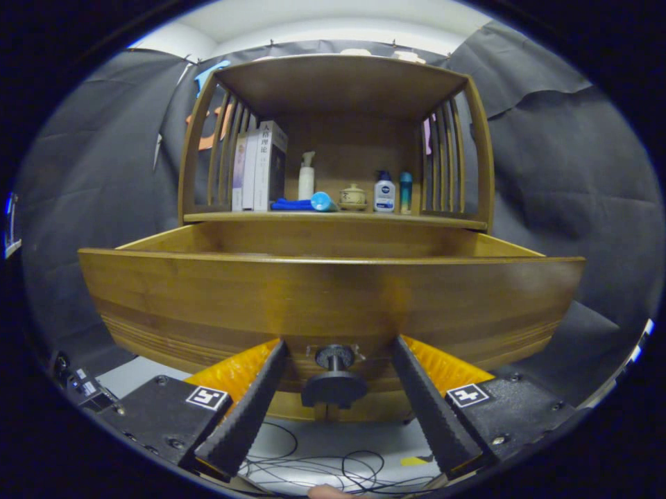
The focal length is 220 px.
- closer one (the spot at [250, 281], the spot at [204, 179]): The spot at [250, 281]
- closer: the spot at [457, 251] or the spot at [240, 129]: The spot at [457, 251]
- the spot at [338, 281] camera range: 0.121 m
